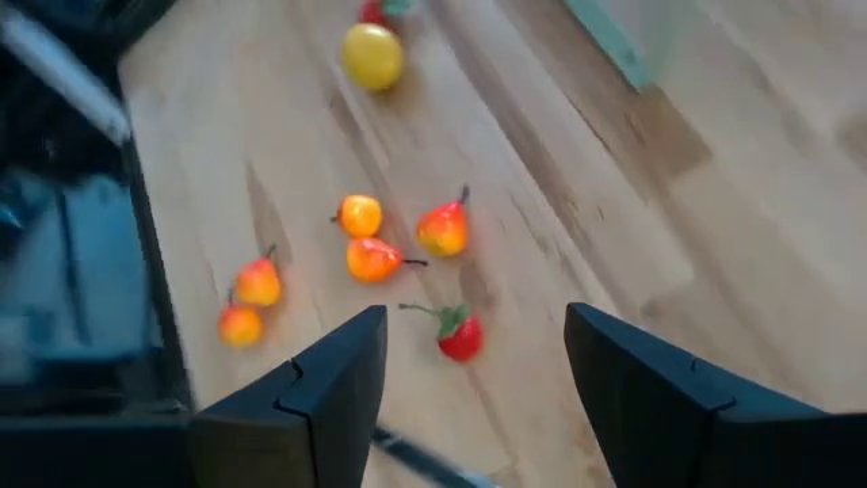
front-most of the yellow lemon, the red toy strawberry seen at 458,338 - The red toy strawberry
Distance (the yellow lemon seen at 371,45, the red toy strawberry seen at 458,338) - 21 cm
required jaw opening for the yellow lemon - 4 cm
